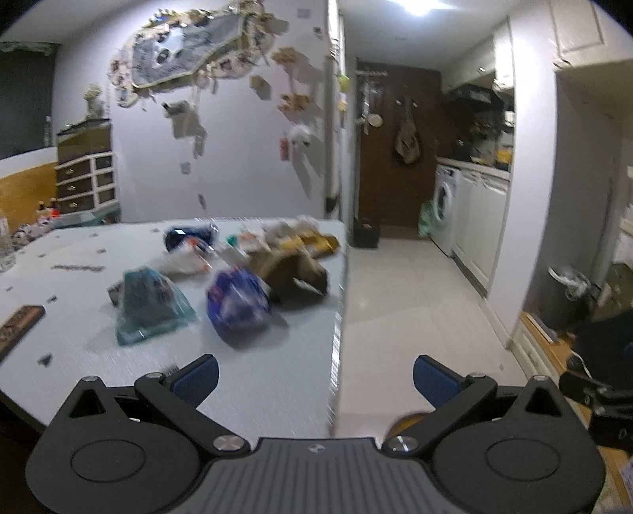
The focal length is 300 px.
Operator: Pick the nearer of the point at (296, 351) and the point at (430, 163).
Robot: the point at (296, 351)
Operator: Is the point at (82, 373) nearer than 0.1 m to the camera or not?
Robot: no
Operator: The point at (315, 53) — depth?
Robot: 0.95 m
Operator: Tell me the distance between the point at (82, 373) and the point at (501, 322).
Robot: 1.86 m
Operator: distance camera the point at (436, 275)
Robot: 2.24 m
